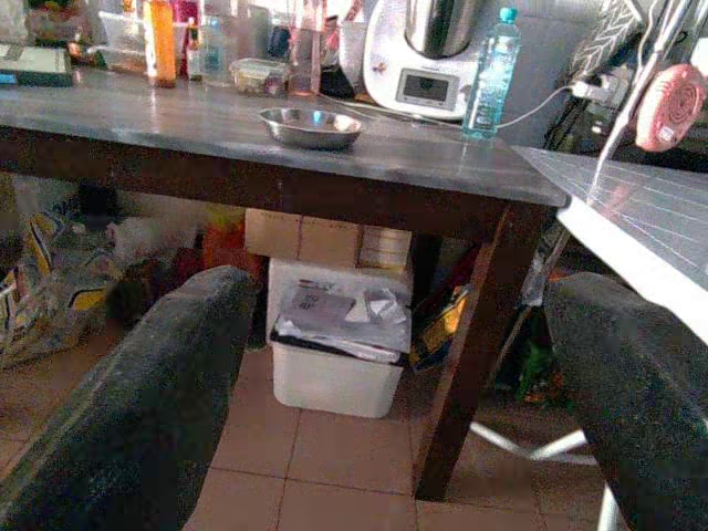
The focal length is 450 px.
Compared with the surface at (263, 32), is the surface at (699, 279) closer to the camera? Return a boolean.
True
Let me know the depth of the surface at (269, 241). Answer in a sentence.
Looking through the camera, the surface at (269, 241) is about 115.3 cm away.
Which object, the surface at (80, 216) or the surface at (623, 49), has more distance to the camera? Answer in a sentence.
When the surface at (80, 216) and the surface at (623, 49) are compared by camera distance, the farther is the surface at (80, 216).
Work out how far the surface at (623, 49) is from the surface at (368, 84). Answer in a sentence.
Between the surface at (623, 49) and the surface at (368, 84), the distance is 55.2 cm.
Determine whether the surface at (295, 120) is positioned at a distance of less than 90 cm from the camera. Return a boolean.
True
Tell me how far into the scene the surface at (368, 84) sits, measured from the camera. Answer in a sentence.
In this image, the depth of the surface at (368, 84) is roughly 93.4 cm.
